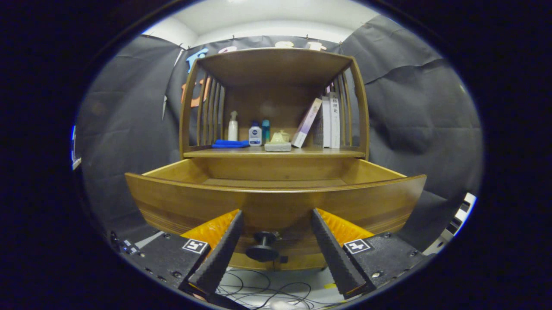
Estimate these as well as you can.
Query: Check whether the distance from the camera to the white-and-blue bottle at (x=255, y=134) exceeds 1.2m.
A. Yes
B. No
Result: B
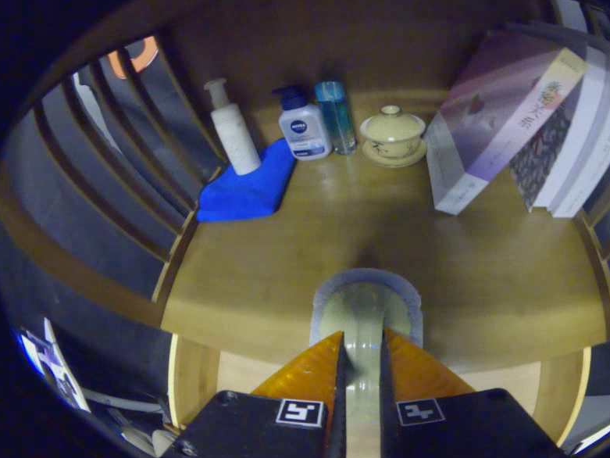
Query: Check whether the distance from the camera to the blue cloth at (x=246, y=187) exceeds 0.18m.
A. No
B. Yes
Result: B
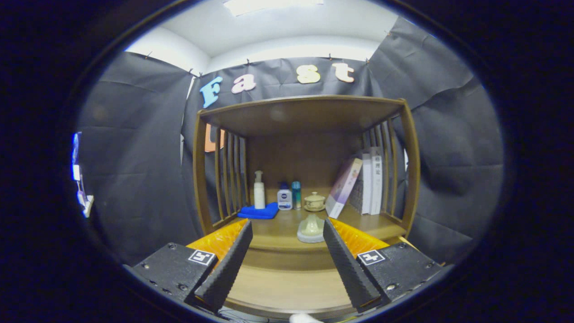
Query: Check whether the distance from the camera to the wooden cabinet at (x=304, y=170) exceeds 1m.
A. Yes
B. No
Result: B
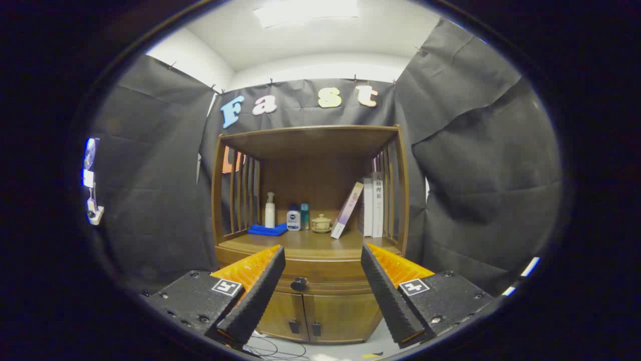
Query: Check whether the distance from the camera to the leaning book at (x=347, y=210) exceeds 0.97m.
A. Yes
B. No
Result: B
